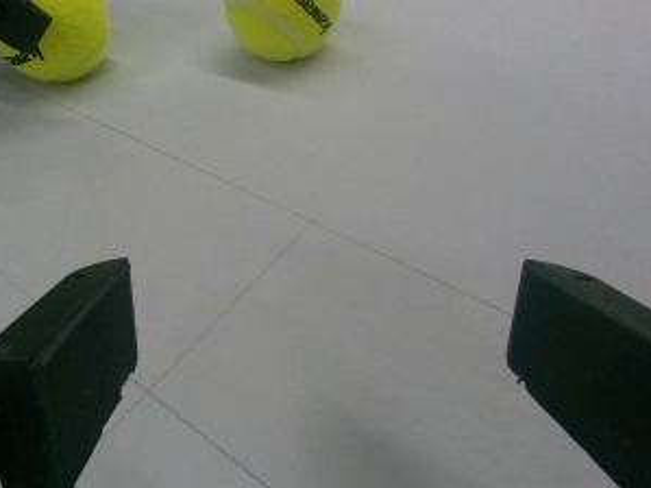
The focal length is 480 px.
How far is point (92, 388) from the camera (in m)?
0.08
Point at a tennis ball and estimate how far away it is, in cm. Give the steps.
Location: (284, 27)
Opposite edges: (234, 30), (329, 30)
Size in the image = 329 - 234 = 95 px
Real size ~ 5.4 cm
Distance = focal length * real size / size in the image = 480 * 5.4 / 95 = 27.3 cm
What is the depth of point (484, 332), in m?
0.16
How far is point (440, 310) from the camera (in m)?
0.17
